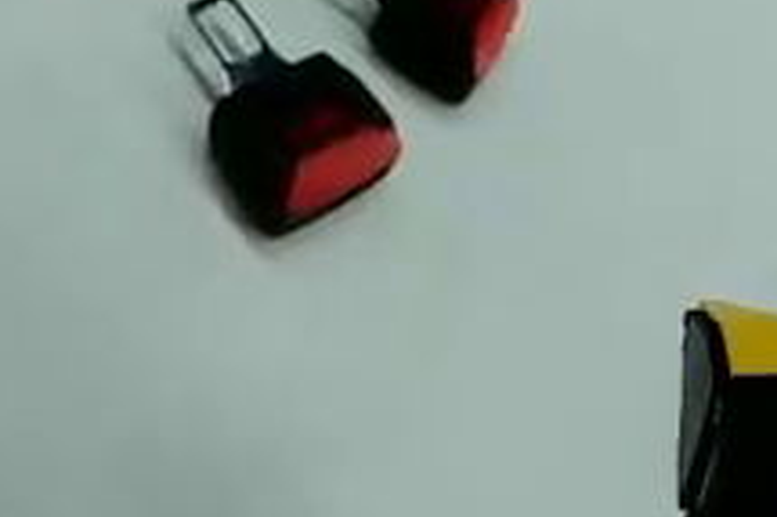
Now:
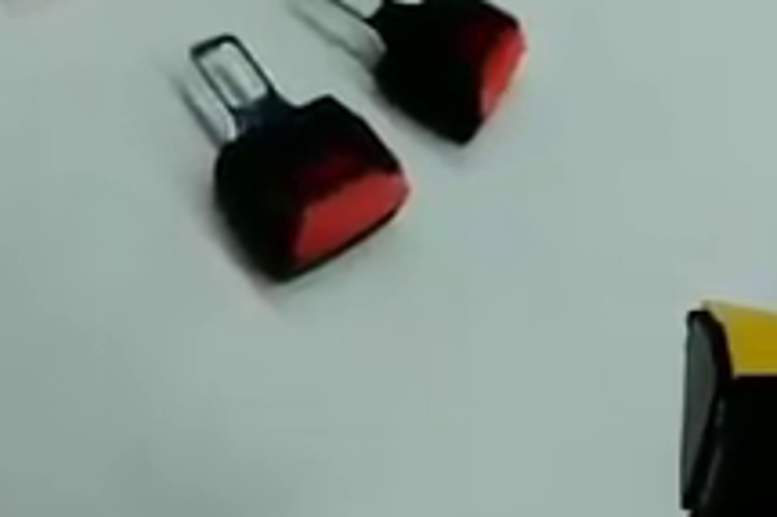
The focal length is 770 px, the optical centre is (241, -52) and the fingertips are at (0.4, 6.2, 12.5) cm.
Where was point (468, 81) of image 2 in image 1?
[462, 42]
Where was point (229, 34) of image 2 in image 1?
out of view
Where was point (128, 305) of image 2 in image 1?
[123, 260]
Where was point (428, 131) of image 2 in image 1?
[421, 91]
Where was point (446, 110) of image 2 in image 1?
[440, 71]
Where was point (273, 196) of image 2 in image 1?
[267, 152]
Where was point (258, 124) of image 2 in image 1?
[252, 80]
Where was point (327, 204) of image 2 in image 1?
[320, 159]
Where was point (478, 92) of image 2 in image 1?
[472, 53]
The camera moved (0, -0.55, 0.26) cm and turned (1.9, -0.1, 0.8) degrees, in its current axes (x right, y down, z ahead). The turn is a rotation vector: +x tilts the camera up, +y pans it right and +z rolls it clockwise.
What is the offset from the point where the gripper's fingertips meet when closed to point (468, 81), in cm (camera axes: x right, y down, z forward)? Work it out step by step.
In image 1: (462, 42)
Lens distortion: too large to triangulate
Estimated depth ≈ 27.3 cm
Right of the camera ≈ 8.4 cm
Down from the camera ≈ 4.9 cm
Offset = (right, down, depth) − fingertips = (8.4, 4.9, 27.3) − (0.4, 6.2, 12.5) = (8.0, -1.3, 14.8) cm
Is that point where the fingertips would close? no
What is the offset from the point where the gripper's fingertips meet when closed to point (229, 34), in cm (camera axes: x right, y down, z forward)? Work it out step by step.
In image 1: out of view, so can't triangulate
Estimated depth ≈ 30.1 cm
Right of the camera = (x − centre x) × depth / focal length = (229 − 241) × 30.1 / 770 = -0.5 cm
Down from the camera = (y − centre y) × depth / focal length = (34 − (-52)) × 30.1 / 770 = 3.4 cm
Offset = (right, down, depth) − fingertips = (-0.5, 3.4, 30.1) − (0.4, 6.2, 12.5) = (-0.9, -2.8, 17.6) cm
Is that point where the fingertips would close? no
